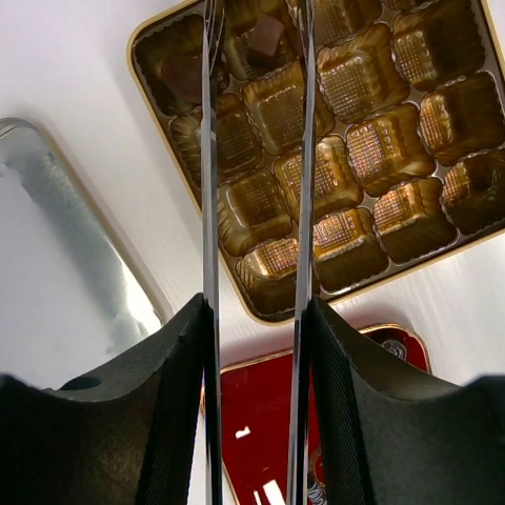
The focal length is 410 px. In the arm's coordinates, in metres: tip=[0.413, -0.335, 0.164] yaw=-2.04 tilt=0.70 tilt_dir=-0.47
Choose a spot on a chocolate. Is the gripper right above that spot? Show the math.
Chocolate: at (268, 31)
Going straight down, the gripper lands at: (258, 250)
Gap right in the picture ≈ 0.006 m
Gap up in the picture ≈ 0.124 m
Picture right, in the arm's axes = (cos(yaw), sin(yaw)) = (cos(-2.04), sin(-2.04)) = (-0.452, -0.892)
Picture up, in the arm's axes = (-sin(yaw), cos(yaw)) = (0.892, -0.452)
Move = gap right × picture right + gap up × picture up = 0.006 × (-0.452, -0.892) + 0.124 × (0.892, -0.452) = (0.108, -0.061) m
New position = tip + move = (0.413, -0.335) + (0.108, -0.061) = (0.521, -0.396) m
Distance to move = √(0.108² + (-0.061)²) = 0.124 m
Lined up (within 0.02 m)? 0.124 ≥ 0.02, so no
